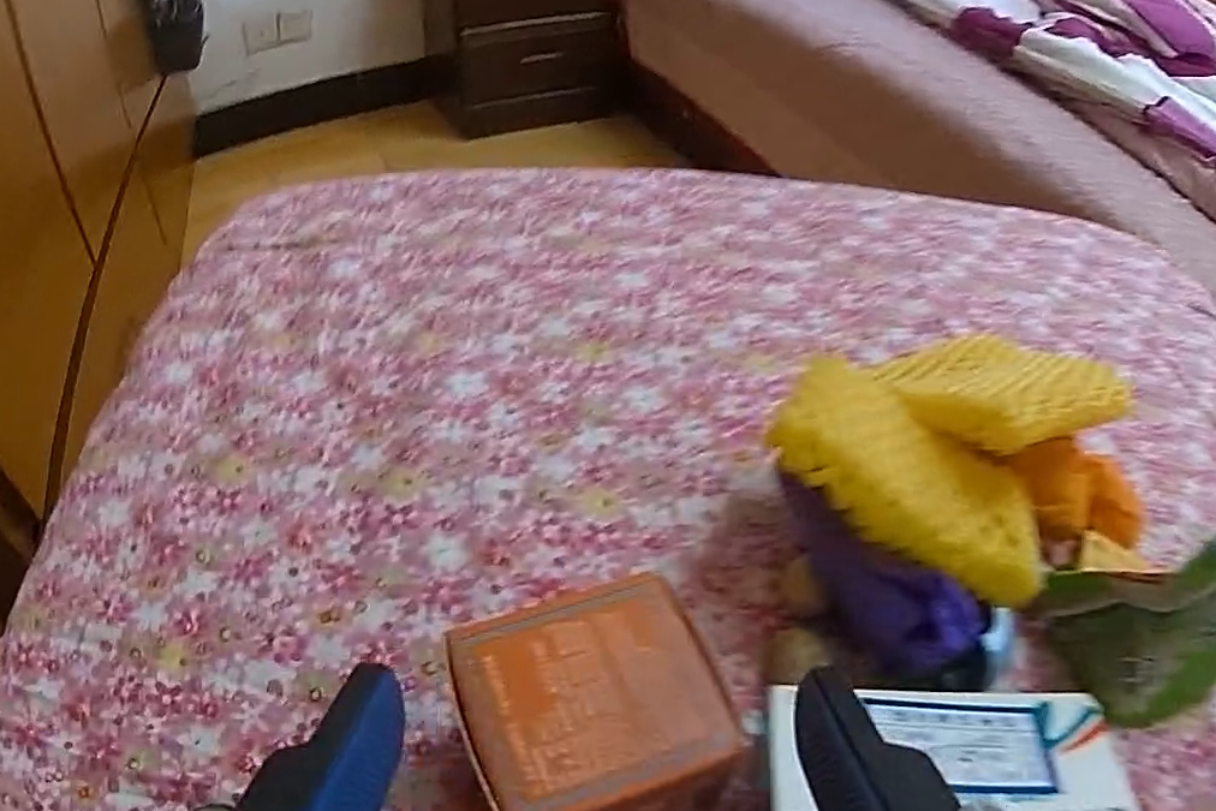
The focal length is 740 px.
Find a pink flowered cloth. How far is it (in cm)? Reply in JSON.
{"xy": [496, 367], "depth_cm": 25.5}
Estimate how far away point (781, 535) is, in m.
0.212
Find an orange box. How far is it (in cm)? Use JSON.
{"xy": [597, 714], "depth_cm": 13.1}
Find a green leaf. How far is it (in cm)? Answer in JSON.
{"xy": [1157, 643], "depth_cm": 15.4}
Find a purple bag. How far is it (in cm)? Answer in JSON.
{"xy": [892, 598], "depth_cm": 16.9}
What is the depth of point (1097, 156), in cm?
74.9
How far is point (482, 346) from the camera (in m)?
0.262
